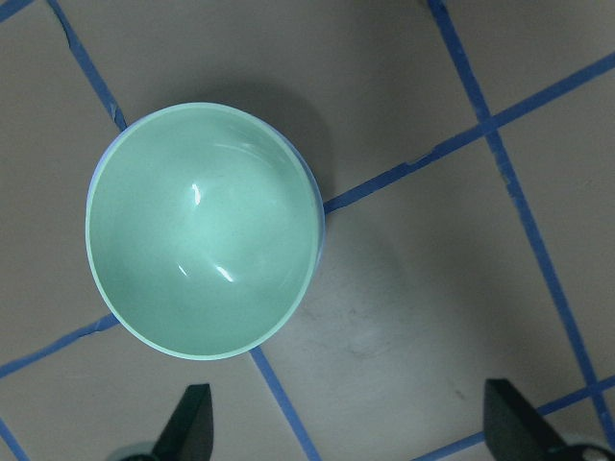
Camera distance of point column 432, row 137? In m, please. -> 0.333 meters
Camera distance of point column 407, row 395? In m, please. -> 0.378 meters
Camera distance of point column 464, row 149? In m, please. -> 0.334 meters
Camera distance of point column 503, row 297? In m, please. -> 0.357 meters
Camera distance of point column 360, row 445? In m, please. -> 0.390 meters
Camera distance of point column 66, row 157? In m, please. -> 0.342 meters
